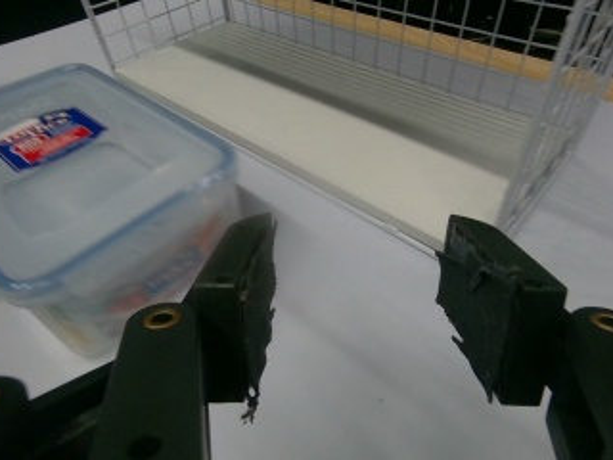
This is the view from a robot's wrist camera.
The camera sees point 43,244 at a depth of 7.2 in.
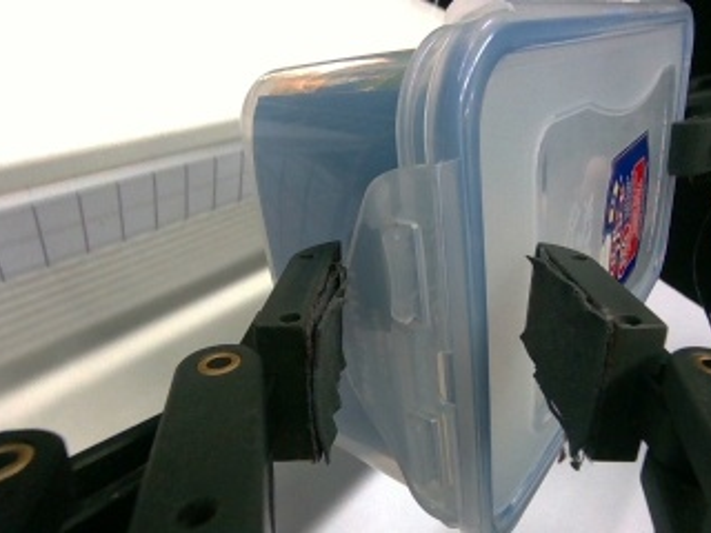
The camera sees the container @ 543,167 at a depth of 5.2 in.
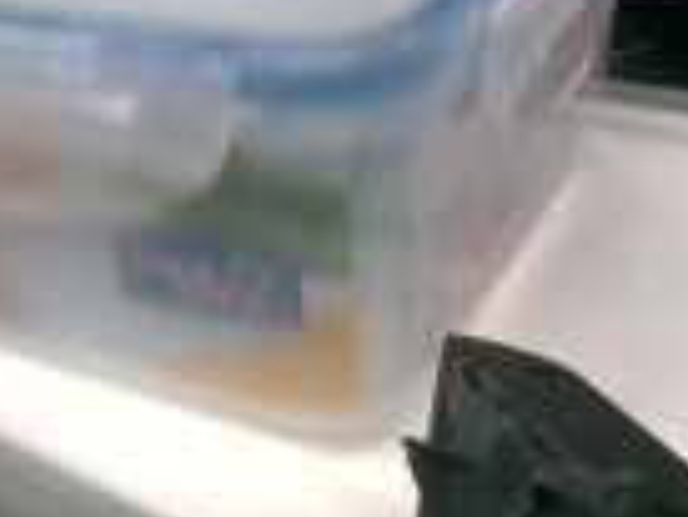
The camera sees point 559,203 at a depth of 9.9 in.
